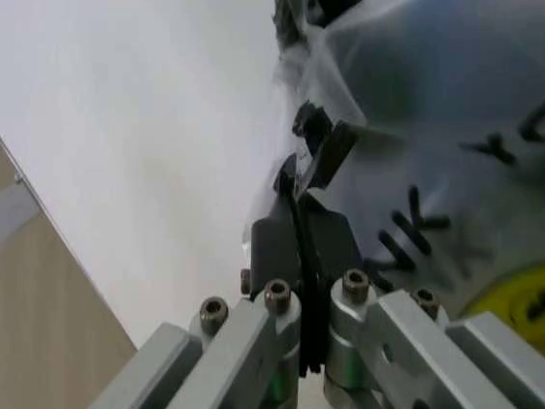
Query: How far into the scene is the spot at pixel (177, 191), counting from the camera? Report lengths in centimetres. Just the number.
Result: 44.1
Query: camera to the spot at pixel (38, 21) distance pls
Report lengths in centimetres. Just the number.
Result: 47.0
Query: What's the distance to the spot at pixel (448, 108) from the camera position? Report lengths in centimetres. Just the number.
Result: 18.8
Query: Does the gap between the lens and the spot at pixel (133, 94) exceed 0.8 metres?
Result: no
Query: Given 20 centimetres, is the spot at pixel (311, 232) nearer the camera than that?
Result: yes
